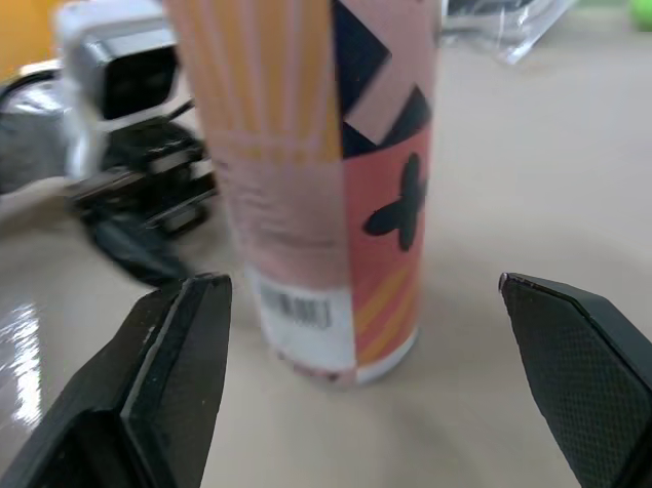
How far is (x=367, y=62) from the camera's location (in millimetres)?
85

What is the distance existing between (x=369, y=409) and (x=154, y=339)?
10.0 centimetres

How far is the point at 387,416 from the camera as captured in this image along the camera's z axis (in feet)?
0.46

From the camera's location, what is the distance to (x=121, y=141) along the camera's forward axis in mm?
199

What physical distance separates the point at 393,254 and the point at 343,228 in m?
0.02

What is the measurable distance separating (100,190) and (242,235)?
0.350 ft

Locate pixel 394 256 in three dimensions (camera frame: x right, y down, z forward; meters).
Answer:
(0.021, 0.004, 0.123)

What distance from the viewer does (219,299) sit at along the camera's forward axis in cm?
8.6

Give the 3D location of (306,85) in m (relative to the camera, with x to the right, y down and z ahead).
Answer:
(-0.004, -0.034, 0.085)

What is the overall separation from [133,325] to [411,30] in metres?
0.08

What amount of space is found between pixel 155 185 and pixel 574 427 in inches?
7.86

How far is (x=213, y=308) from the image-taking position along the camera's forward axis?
82 mm

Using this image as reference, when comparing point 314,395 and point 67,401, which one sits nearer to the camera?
point 67,401

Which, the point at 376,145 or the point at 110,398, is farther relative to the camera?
the point at 376,145

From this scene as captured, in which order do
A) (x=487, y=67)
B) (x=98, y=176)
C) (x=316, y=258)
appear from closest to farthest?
(x=316, y=258) < (x=98, y=176) < (x=487, y=67)

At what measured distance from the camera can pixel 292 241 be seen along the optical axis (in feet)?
0.37

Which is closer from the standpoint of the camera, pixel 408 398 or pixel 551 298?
pixel 551 298

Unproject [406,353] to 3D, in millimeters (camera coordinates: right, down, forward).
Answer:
(32, 44, 160)

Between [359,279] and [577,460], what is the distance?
0.07 meters

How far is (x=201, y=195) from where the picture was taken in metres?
0.23

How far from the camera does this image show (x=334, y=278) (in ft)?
0.39

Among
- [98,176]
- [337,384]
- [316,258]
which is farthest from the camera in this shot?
[98,176]

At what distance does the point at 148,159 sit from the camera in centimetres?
19.6
